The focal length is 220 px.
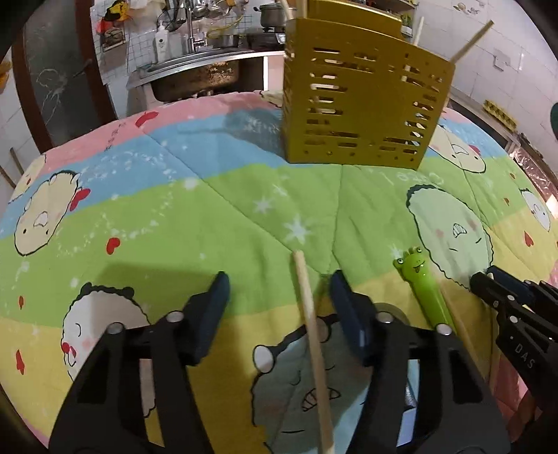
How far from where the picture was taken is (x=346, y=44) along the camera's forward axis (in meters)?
0.109

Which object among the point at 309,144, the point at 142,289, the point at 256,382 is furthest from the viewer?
the point at 309,144

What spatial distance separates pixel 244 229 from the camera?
144 mm

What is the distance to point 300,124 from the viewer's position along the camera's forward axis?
6.54 inches

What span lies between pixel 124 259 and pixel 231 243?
8.2 centimetres

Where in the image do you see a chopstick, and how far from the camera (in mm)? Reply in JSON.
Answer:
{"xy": [310, 332], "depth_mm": 105}

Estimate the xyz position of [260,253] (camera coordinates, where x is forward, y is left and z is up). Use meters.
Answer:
(0.134, 0.011, -0.019)

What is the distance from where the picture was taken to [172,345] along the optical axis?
0.188 ft

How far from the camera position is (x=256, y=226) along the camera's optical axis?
0.146 m

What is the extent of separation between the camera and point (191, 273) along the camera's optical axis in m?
0.124

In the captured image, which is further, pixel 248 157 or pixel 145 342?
pixel 248 157

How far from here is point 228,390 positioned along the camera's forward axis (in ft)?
0.273

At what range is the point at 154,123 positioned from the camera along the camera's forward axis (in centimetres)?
24.0

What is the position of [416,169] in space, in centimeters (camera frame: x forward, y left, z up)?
(20.1, -15.4, 5.9)

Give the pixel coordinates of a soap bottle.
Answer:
(161, 42)

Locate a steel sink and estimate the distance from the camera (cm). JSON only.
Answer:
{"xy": [194, 75], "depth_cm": 74.1}

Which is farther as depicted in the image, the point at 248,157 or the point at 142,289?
the point at 248,157

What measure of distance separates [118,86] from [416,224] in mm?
1558

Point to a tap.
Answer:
(189, 27)

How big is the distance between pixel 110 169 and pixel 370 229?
268mm

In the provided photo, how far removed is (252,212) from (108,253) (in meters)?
0.119
